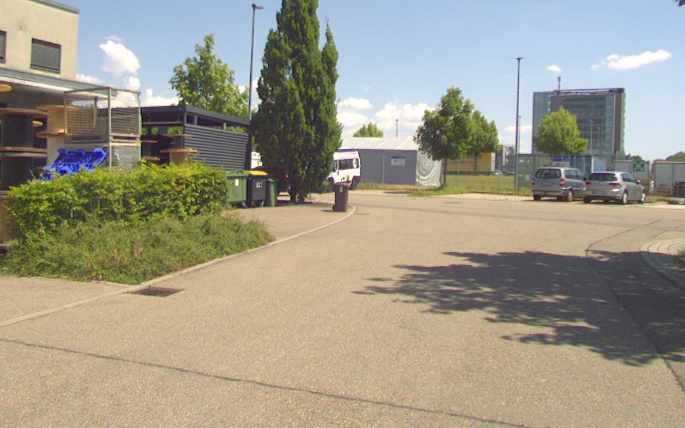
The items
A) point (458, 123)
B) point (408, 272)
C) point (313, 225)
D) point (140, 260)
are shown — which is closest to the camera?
point (140, 260)

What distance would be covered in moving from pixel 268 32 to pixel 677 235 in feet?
52.1

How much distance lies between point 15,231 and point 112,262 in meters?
1.90

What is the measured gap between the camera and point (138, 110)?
38.8 ft

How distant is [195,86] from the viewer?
31.2 m

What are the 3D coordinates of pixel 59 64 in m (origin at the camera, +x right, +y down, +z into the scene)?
(-13.32, -6.83, 28.57)

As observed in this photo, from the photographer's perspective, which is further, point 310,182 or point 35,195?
point 310,182

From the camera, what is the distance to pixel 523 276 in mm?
9467

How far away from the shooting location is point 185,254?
9.43m

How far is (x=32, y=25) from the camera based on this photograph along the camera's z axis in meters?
27.0

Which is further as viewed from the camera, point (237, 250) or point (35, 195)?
point (237, 250)

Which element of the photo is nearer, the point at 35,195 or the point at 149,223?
the point at 35,195

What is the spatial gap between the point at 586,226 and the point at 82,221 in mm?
13551

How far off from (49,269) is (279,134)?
52.1 ft

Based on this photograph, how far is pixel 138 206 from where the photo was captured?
1085 cm

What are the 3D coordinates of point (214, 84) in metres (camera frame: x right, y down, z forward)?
(-6.23, -6.09, 30.12)

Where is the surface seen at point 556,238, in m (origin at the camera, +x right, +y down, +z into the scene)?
(4.67, 0.50, 14.75)

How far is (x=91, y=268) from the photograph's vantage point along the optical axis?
27.1ft

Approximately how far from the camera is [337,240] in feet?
44.5

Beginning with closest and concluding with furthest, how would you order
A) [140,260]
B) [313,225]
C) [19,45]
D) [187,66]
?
[140,260], [313,225], [19,45], [187,66]

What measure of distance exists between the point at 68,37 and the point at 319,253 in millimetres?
23168

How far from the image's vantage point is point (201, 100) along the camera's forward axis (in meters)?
30.0

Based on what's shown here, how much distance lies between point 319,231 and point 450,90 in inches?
945
